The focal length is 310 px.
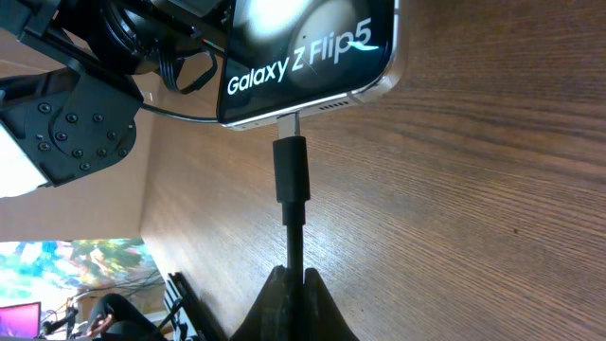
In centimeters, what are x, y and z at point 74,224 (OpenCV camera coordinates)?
(-59.3, 14.3, 79.9)

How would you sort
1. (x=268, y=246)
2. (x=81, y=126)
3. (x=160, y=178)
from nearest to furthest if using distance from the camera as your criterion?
1. (x=81, y=126)
2. (x=268, y=246)
3. (x=160, y=178)

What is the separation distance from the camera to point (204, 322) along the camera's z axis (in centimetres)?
47.3

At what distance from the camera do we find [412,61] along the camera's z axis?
0.235 m

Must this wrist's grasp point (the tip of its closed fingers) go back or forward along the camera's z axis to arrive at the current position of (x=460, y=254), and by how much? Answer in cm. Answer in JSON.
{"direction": "forward", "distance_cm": 10.2}

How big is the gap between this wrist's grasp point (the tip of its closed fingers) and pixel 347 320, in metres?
0.198

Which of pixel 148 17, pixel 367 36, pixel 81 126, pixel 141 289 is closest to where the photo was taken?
pixel 367 36

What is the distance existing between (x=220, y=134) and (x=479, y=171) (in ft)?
1.282

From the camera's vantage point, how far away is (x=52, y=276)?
241.1cm

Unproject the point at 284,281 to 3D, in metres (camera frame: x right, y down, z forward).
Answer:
(-0.004, 0.029, 0.080)

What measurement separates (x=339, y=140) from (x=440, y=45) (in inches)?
4.45

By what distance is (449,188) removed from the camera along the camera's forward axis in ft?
0.674

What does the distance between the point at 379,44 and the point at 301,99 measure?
0.085 feet

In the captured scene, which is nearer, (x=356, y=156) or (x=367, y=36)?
(x=367, y=36)

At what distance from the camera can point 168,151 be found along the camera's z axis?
70.6 centimetres

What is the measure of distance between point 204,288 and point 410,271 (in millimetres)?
381

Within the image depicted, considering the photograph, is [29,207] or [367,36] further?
[29,207]

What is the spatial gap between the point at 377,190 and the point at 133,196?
2.657ft

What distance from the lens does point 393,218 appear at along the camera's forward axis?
0.778 feet

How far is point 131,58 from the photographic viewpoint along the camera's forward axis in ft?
0.634

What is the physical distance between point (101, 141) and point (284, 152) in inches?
6.60

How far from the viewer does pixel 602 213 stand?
148 millimetres

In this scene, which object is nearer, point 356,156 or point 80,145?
point 80,145

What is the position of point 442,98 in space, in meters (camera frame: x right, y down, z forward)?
(0.100, -0.049, 0.214)

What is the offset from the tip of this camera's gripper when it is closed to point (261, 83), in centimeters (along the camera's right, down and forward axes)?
(-1.2, -6.3, 0.6)

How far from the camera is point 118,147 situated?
8.25 inches

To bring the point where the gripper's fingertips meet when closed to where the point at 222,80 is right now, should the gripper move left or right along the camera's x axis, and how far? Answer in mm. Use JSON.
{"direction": "left", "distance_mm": 29}
